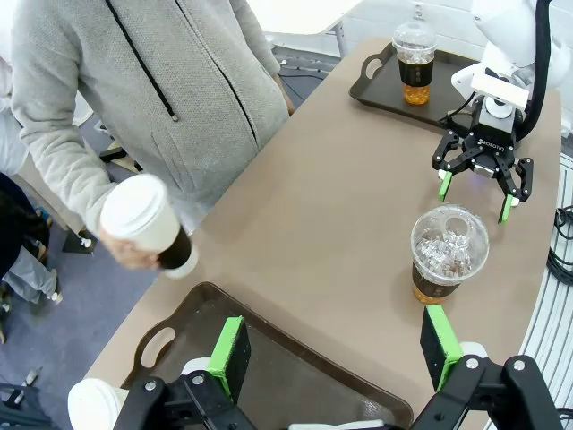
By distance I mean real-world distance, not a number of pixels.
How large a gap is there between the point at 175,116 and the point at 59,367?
1915 mm

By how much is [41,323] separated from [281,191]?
2.176 metres

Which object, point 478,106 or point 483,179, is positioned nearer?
point 478,106

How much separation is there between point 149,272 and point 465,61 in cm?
176.8

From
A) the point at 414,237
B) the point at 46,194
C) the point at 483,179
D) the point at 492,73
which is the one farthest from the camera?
the point at 46,194

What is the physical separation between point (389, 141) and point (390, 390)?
0.453 meters

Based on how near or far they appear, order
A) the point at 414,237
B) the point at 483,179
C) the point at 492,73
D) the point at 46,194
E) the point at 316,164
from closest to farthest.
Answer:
the point at 414,237
the point at 492,73
the point at 483,179
the point at 316,164
the point at 46,194

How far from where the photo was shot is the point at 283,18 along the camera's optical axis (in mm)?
1058

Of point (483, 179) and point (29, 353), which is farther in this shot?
point (29, 353)

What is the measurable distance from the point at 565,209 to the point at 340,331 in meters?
0.523

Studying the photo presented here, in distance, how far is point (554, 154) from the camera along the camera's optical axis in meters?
0.494

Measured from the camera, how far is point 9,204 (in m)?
1.657

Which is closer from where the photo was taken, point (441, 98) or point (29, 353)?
point (441, 98)

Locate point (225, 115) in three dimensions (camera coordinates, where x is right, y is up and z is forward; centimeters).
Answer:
(-11.6, 19.8, 58.7)

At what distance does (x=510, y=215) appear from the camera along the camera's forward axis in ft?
1.527

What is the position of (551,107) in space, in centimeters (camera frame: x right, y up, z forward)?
(63.3, 27.0, 55.5)

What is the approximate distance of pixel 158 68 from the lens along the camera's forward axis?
1.519 ft

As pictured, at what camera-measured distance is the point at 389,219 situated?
52.3cm

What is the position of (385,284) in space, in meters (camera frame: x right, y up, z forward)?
(0.150, -0.098, 0.470)

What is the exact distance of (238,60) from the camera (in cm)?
56.3

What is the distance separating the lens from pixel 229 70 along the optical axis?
0.554 meters

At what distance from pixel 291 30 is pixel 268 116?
0.523 m

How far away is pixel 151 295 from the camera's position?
55.7cm
